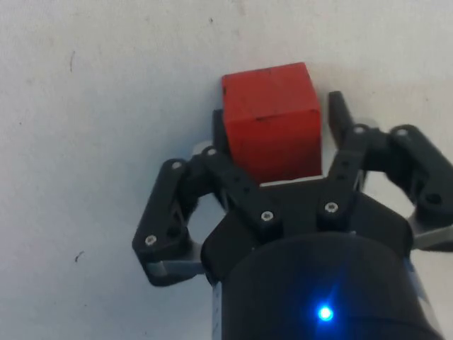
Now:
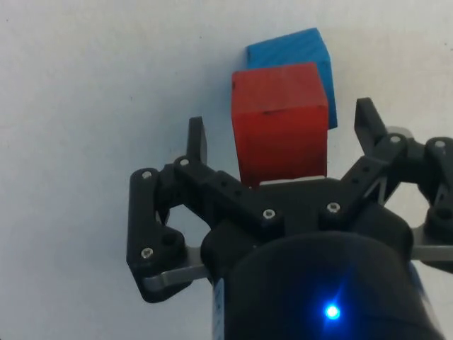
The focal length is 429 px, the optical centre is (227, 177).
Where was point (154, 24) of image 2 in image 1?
out of view
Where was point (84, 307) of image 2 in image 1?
out of view
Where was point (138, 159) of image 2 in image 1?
out of view
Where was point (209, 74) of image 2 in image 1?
out of view
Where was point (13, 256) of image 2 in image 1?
out of view
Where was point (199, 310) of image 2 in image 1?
[69, 193]
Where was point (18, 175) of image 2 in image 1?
out of view
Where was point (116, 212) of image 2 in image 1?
out of view
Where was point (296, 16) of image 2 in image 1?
out of view
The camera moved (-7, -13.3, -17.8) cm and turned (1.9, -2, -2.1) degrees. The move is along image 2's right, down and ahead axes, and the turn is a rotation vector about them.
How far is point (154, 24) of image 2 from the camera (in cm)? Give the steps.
Same point in image 1: out of view, so can't triangulate
Depth: about 28.9 cm
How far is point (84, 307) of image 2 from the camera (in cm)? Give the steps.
Same point in image 1: out of view, so can't triangulate
Depth: about 48.7 cm
